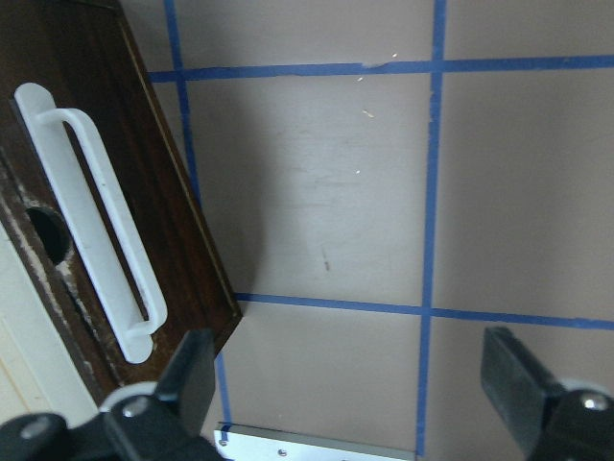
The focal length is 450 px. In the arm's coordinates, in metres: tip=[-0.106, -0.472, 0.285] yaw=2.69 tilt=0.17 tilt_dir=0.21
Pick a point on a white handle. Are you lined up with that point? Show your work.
White handle: pixel (43, 119)
Where the gripper would land: (373, 178)
Gap right in the picture ≈ -0.205 m
Gap up in the picture ≈ 0.068 m
Picture right, in the arm's axes = (cos(yaw), sin(yaw)) = (cos(2.69), sin(2.69)) = (-0.900, 0.436)
Picture up, in the arm's axes = (-sin(yaw), cos(yaw)) = (-0.436, -0.900)
Move = gap right × picture right + gap up × picture up = -0.205 × (-0.900, 0.436) + 0.068 × (-0.436, -0.900) = (0.155, -0.151) m
Target = tip + move = (-0.106, -0.472) + (0.155, -0.151) = (0.049, -0.623) m
Distance to move = √(0.155² + (-0.151)²) = 0.216 m
Lined up (within 0.02 m)? 0.216 ≥ 0.02, so no
